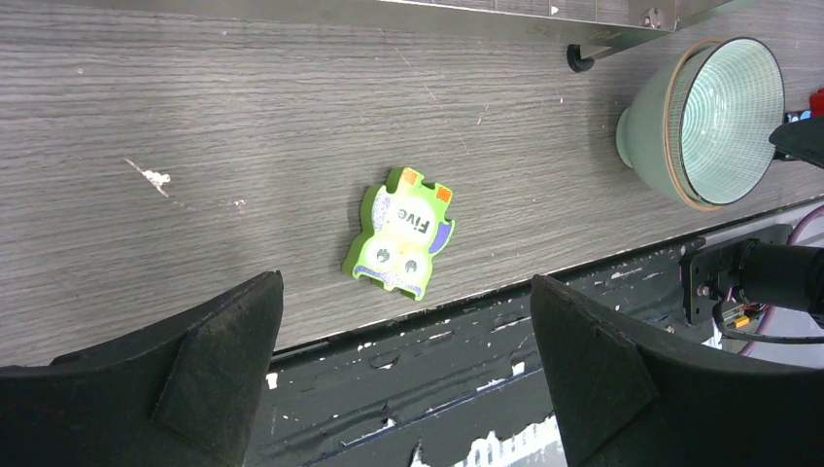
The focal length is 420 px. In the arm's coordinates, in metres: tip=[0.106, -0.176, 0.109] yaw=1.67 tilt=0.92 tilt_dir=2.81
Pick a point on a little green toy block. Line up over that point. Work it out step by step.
Little green toy block: pixel (398, 233)
Going straight down, the gripper lands at: (321, 257)
Gap right in the picture ≈ 0.039 m
Gap up in the picture ≈ 0.013 m
Picture right, in the arm's axes = (cos(yaw), sin(yaw)) = (cos(1.67), sin(1.67)) = (-0.099, 0.995)
Picture up, in the arm's axes = (-sin(yaw), cos(yaw)) = (-0.995, -0.099)
Move = gap right × picture right + gap up × picture up = 0.039 × (-0.099, 0.995) + 0.013 × (-0.995, -0.099) = (-0.017, 0.038) m
Goal = tip + move = (0.106, -0.176) + (-0.017, 0.038) = (0.089, -0.138) m
Distance to move = √((-0.017)² + 0.038²) = 0.042 m
Lined up before moving (within 0.02 m)? 0.042 ≥ 0.02, so no
